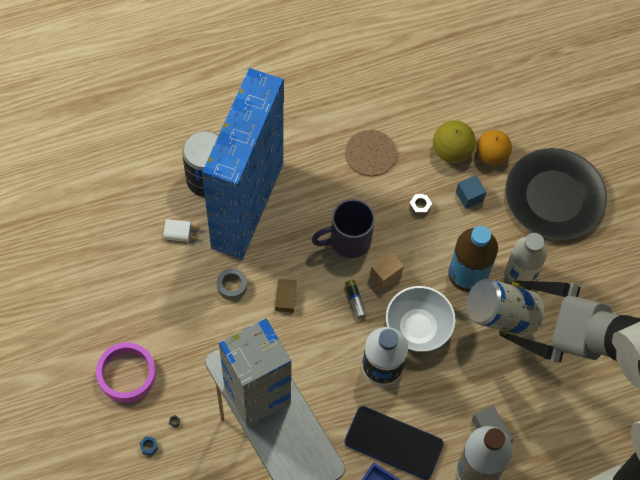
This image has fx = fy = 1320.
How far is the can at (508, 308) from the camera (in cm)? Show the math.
True size ≈ 12.4 cm
Edge pixels: (468, 297), (542, 318)
Size in pixels = √((542 − 468)² + (318 − 297)²) = 77 px
Depth = focal length × true size / size in pixels = 1320 × 12.4 / 77 = 212.6 cm
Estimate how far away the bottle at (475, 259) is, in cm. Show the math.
True size ≈ 6.5 cm
Edge pixels: (453, 252), (492, 265)
Size in pixels = √((492 − 453)² + (265 − 252)²) = 41 px
Depth = focal length × true size / size in pixels = 1320 × 6.5 / 41 = 209.3 cm
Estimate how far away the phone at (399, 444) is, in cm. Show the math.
True size ≈ 14.6 cm
Edge pixels: (351, 424), (436, 460)
Size in pixels = √((436 − 351)² + (460 − 424)²) = 92 px
Depth = focal length × true size / size in pixels = 1320 × 14.6 / 92 = 209.5 cm
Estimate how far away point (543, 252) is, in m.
2.13
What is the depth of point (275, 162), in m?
2.22
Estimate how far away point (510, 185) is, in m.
2.28
